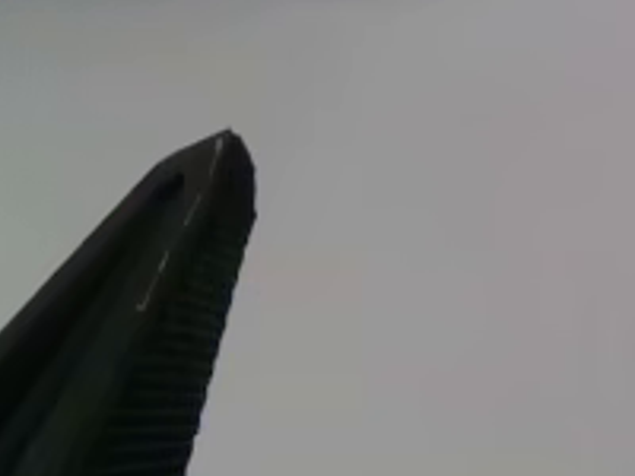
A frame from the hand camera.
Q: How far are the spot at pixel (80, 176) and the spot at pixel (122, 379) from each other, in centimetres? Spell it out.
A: thirty-three centimetres
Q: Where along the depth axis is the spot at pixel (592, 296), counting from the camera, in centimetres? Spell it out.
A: thirty centimetres
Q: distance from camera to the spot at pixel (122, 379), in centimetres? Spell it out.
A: nine centimetres
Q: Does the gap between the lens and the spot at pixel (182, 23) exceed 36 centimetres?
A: yes
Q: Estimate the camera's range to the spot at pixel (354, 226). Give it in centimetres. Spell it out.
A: thirty-five centimetres
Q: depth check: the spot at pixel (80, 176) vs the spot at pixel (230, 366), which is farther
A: the spot at pixel (80, 176)
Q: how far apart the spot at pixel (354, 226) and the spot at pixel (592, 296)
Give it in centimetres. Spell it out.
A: nine centimetres
